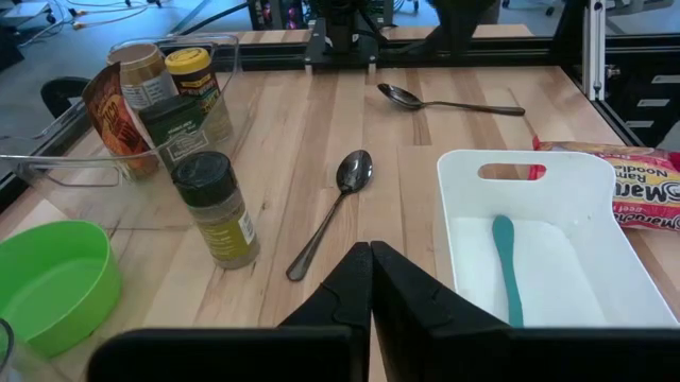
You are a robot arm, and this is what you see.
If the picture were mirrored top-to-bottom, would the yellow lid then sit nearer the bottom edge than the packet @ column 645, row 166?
yes
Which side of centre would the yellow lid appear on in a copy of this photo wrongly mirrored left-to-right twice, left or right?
left
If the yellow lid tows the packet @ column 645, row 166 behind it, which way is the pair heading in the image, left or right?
left
